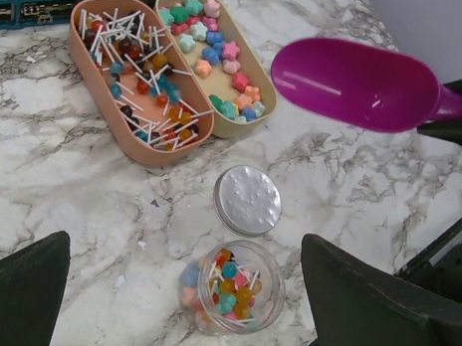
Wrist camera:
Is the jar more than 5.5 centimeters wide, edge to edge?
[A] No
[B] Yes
B

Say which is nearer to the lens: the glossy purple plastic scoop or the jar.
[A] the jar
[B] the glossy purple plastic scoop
B

